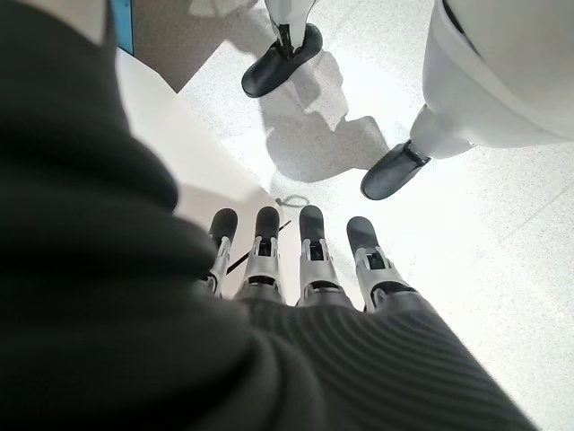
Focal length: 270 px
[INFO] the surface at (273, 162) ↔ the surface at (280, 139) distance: 50mm
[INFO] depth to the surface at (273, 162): 568mm
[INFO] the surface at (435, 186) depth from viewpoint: 515mm
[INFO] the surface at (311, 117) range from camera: 543mm
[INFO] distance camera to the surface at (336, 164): 542mm
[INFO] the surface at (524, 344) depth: 504mm
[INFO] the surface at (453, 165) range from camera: 507mm
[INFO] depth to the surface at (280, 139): 560mm
